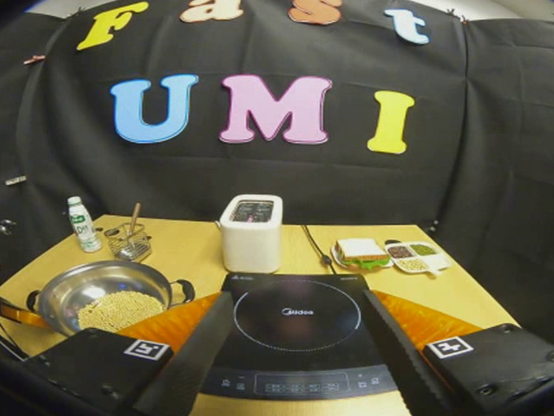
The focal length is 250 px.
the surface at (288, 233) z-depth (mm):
751
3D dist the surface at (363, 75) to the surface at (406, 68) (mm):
190
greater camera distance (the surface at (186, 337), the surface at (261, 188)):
surface at (261, 188)
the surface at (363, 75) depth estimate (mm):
682
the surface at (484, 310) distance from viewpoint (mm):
323
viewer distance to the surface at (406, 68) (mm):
655
